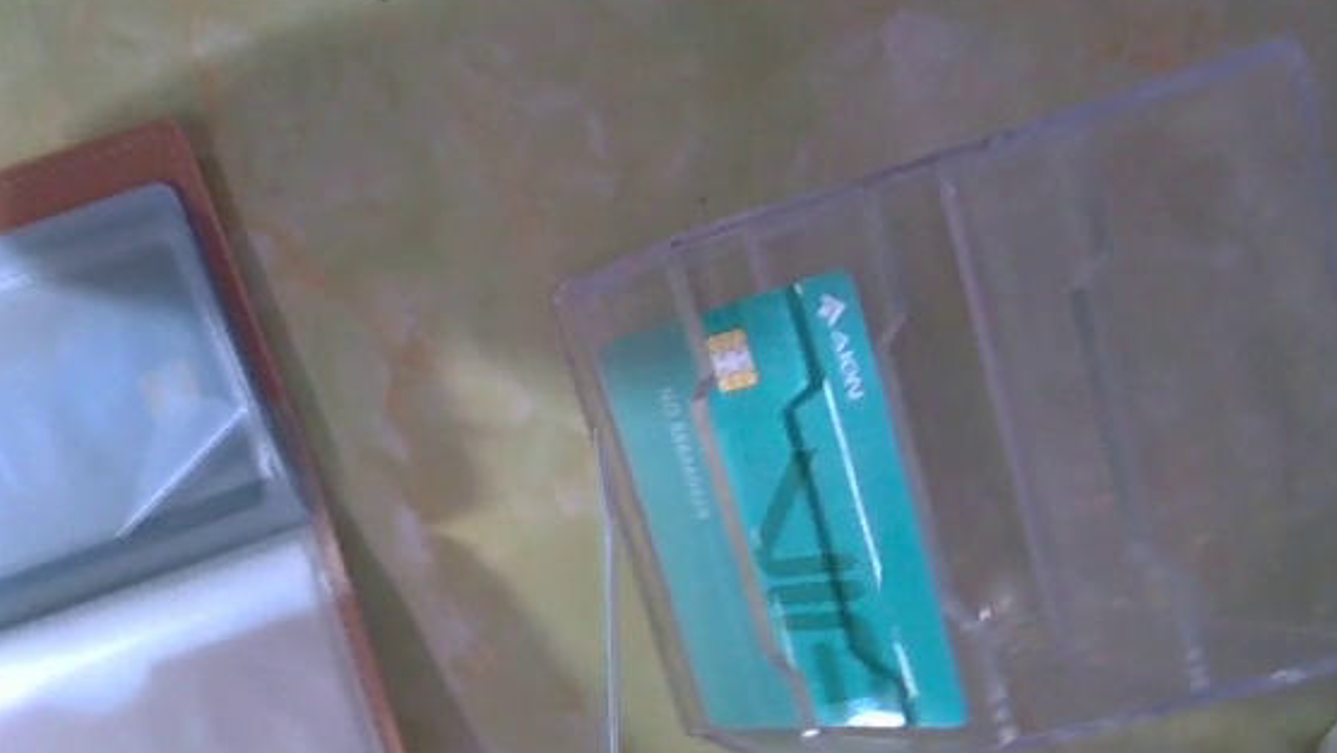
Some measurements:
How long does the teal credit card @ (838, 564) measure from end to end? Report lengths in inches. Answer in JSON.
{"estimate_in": 3.3}
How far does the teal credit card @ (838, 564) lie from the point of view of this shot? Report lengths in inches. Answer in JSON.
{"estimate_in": 6.8}
